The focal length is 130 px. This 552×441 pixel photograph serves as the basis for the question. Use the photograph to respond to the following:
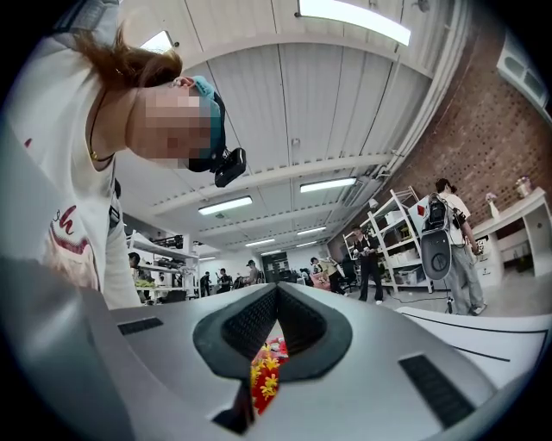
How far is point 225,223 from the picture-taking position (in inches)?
163.69

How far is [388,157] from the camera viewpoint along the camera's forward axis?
2.30m

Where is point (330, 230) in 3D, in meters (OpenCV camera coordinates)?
(2.393, 0.522, 5.579)

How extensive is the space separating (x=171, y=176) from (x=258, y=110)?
6.406 ft

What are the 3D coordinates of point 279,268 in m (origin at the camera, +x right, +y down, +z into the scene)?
(0.104, 2.202, 5.544)

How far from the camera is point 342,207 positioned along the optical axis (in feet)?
13.56

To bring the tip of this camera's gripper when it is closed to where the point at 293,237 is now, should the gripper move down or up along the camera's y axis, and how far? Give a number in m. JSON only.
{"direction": "down", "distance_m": 0.725}

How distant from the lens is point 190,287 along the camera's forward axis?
306.0cm

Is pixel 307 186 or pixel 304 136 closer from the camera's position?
pixel 304 136

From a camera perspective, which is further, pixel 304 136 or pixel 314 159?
pixel 314 159

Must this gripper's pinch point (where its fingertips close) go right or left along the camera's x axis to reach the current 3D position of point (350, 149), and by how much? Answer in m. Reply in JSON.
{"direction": "right", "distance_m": 1.464}

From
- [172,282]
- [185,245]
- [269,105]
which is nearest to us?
[269,105]

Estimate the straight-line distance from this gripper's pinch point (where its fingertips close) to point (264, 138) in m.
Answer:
2.15

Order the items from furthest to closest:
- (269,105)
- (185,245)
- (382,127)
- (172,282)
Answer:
(172,282) → (185,245) → (382,127) → (269,105)

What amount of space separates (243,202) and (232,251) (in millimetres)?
3449

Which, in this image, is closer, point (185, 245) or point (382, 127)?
point (382, 127)

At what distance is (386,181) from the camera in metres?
2.71

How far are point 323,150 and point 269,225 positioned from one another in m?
3.17

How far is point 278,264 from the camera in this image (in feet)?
18.32

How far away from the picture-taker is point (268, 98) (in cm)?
127.4

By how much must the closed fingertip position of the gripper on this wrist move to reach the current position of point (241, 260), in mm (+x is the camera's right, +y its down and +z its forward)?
(-1478, 1693, 5067)

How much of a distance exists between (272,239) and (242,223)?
147.1 cm

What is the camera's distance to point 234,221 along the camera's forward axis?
4.22 metres

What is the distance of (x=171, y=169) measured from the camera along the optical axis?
1852 millimetres

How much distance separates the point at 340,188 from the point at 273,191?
1.93 m

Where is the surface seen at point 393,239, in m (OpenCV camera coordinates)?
(3.077, 0.560, 2.740)

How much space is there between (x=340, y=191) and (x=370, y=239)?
5.619ft
